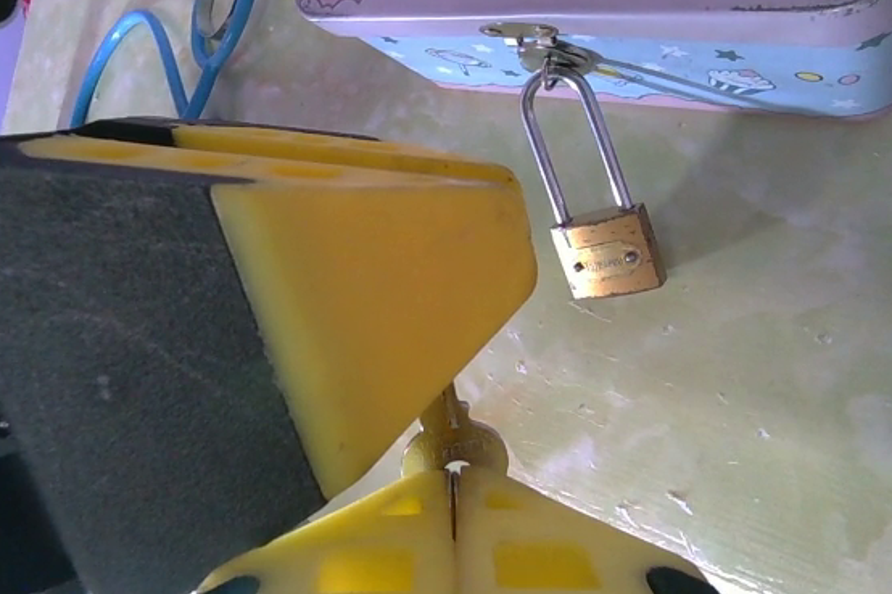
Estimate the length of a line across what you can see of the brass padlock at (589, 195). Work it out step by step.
Actual span ≈ 7.4 cm
Edges: (545, 63), (622, 294)
Span in pixels = √((622 - 545)² + (294 - 63)²) = 243 px
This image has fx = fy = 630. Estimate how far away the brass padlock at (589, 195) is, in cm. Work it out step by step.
Distance = focal length · actual span / span in pixels = 630 · 7.4 / 243 = 19.2 cm
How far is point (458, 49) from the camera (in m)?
0.201
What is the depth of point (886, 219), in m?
0.166
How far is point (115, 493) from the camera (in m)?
0.068
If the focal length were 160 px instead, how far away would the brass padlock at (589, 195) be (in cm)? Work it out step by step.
Distance = focal length · actual span / span in pixels = 160 · 7.4 / 243 = 4.9 cm
